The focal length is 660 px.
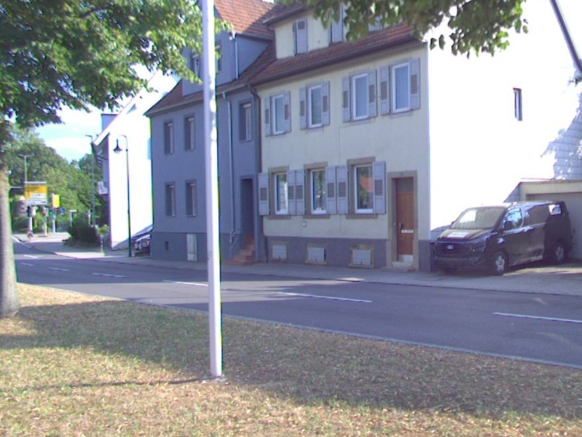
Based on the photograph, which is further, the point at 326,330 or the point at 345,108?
the point at 345,108

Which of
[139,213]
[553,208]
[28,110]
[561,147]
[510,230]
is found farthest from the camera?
[139,213]

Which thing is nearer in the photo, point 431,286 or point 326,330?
point 326,330

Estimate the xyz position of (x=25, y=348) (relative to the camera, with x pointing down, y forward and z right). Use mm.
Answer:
(1517, 8590, -3108)

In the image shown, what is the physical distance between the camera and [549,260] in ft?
63.0

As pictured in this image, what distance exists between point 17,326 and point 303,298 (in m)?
6.05

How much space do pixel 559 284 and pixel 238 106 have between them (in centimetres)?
1667

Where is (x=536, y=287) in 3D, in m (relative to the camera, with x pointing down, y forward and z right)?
(1.58, 14.80, 5.76)

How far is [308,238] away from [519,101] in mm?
8886

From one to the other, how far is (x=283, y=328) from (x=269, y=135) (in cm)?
1812

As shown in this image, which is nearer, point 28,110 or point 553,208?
point 28,110

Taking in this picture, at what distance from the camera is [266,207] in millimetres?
26539

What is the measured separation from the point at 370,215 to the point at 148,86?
12751 millimetres

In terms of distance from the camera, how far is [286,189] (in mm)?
26810

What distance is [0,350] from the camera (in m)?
8.54

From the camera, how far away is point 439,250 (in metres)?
17.9

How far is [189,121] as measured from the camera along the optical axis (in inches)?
1262

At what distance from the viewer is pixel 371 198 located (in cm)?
2145

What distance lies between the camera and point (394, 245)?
67.9 ft

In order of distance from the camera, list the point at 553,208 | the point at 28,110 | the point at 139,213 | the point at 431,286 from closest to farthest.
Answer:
the point at 28,110
the point at 431,286
the point at 553,208
the point at 139,213

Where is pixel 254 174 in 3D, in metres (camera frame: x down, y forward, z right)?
(-1.70, 27.11, -1.38)

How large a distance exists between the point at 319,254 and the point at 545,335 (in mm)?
15716

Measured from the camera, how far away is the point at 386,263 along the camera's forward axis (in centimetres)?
2077
